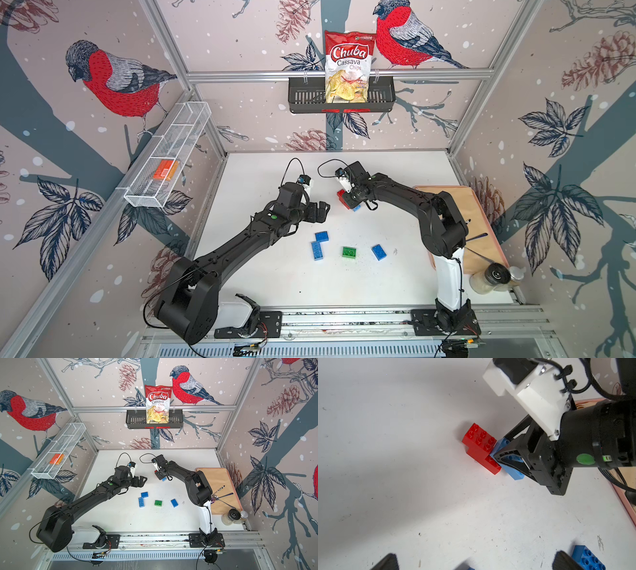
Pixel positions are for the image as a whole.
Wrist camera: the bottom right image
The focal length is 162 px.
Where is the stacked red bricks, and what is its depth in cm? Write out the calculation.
Position in the image: (480, 445)
Endpoints: (476, 460), (494, 437)
Size in the image = √((494 − 476)² + (460 − 437)²) = 29 px
Physical size ≈ 4.8 cm
Distance from the camera = focal length × physical size / size in the image = 162 × 4.8 / 29 = 26.8 cm
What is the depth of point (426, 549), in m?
0.216
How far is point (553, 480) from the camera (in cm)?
16.7
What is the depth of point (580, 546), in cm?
28.4
